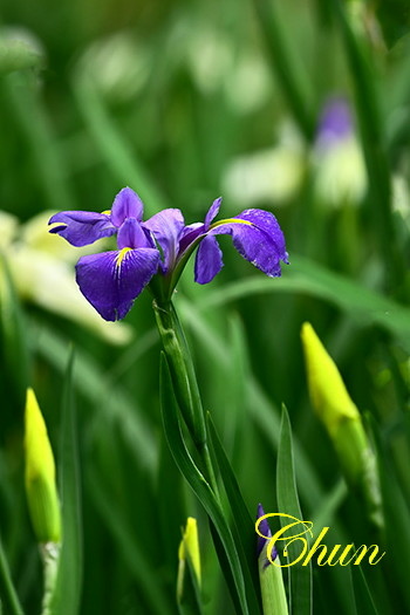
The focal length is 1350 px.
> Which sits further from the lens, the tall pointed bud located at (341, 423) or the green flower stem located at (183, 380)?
The tall pointed bud
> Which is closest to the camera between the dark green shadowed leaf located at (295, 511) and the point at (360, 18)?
The dark green shadowed leaf located at (295, 511)
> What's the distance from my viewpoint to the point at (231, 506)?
Roughly 0.67 m
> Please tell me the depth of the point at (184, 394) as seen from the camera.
Roughly 0.63 m
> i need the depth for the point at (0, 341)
Roughly 0.89 m
